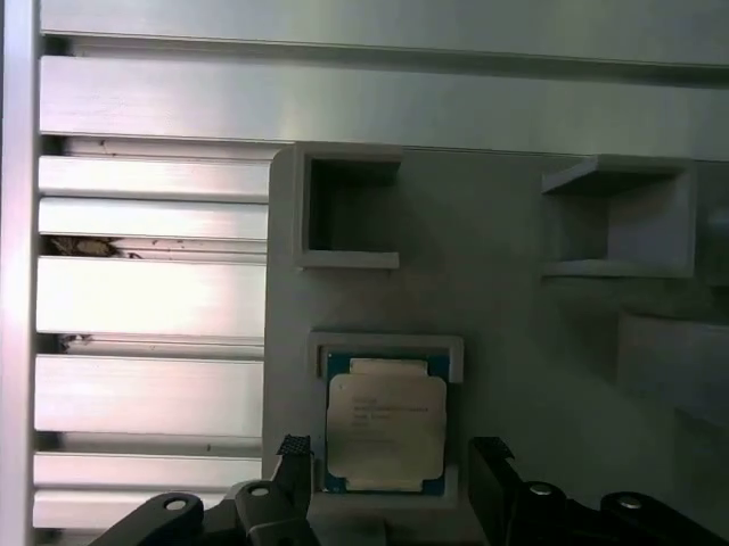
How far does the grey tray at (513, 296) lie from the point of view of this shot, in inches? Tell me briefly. The range from the camera to the grey tray at (513, 296) is 7.0 inches.
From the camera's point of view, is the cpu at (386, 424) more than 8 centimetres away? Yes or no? yes
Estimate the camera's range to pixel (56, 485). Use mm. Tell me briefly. Along the camera's viewing axis, pixel (56, 485) is 182 millimetres out.
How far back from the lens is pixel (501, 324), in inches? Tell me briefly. Relative to the camera, pixel (501, 324) sits at a depth of 7.0 inches.
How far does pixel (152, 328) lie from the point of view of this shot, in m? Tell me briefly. The distance from the camera to pixel (152, 328) is 0.181 metres.
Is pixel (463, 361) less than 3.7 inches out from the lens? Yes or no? no
